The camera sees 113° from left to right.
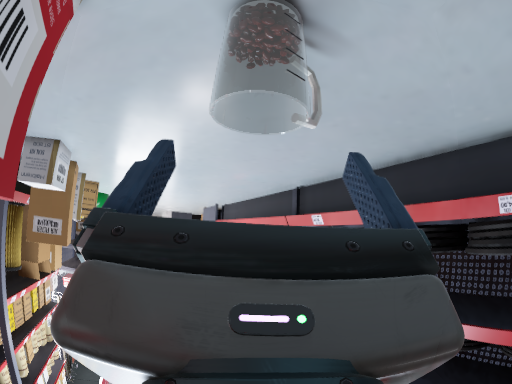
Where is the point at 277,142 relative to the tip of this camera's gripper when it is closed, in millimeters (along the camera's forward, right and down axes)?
(419, 45, -91)

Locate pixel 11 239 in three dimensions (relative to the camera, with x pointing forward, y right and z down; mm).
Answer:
(745, -1042, 202)

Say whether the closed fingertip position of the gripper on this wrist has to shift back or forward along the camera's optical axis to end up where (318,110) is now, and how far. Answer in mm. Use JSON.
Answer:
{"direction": "forward", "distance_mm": 93}

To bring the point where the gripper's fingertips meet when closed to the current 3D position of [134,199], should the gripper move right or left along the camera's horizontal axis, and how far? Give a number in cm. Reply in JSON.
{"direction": "left", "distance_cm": 5.6}

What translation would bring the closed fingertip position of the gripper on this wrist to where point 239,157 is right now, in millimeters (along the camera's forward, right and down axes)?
(556, -49, -75)

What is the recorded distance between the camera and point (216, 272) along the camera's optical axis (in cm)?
6.4

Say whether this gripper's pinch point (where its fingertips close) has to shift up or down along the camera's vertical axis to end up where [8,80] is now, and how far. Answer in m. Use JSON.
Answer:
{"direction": "up", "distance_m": 0.044}

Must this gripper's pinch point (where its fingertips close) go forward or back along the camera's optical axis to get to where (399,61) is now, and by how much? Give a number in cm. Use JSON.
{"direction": "forward", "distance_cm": 9.1}

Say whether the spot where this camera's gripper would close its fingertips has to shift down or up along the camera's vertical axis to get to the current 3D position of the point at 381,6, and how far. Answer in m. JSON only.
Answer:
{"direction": "up", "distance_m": 0.151}

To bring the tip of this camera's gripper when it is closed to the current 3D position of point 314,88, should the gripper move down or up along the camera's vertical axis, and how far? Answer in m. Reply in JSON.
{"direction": "up", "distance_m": 0.090}

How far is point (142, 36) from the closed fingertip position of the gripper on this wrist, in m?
0.22

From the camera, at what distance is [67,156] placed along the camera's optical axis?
25.97 inches

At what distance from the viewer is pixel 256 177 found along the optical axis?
96.8 cm

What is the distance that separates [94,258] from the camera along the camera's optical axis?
0.207ft

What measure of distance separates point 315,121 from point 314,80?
51 millimetres

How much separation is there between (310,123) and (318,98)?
3.8 centimetres

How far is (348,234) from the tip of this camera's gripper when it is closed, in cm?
9.6

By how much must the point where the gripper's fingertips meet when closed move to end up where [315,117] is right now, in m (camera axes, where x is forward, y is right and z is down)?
(0.088, 0.057, -0.054)

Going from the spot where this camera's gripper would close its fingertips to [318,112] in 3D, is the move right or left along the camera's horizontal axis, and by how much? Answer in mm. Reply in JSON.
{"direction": "right", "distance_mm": 61}
